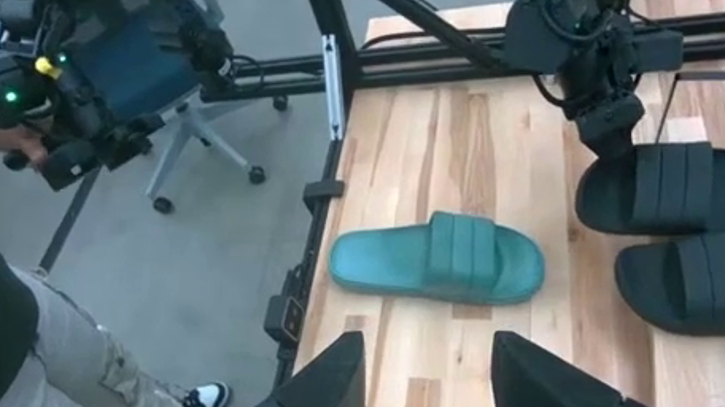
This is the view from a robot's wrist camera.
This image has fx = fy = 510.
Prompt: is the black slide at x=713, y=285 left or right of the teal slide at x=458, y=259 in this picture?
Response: right

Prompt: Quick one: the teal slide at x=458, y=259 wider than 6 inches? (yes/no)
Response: no

